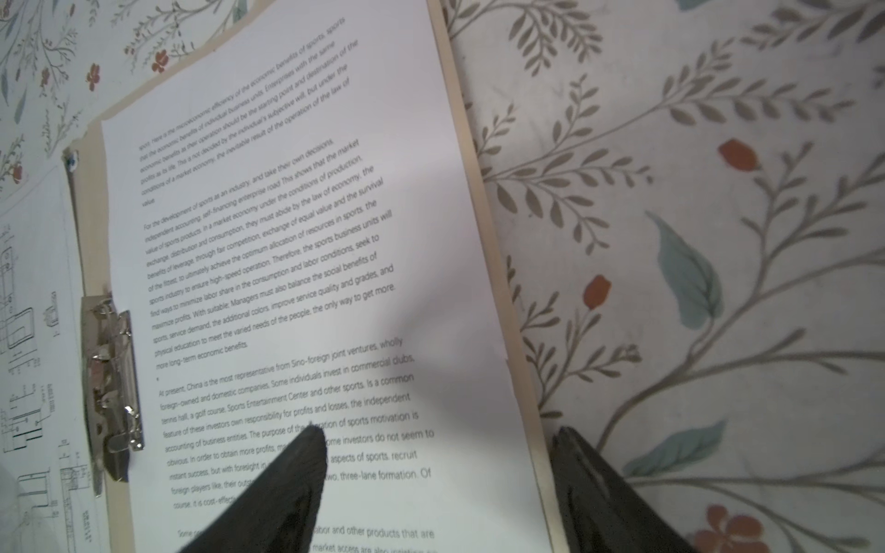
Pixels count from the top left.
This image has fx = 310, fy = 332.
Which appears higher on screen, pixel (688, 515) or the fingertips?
the fingertips
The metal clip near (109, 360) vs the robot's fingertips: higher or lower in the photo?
higher
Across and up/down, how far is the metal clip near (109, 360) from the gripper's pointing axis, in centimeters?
left by 19.3, down by 3.9
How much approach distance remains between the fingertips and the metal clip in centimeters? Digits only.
8.0
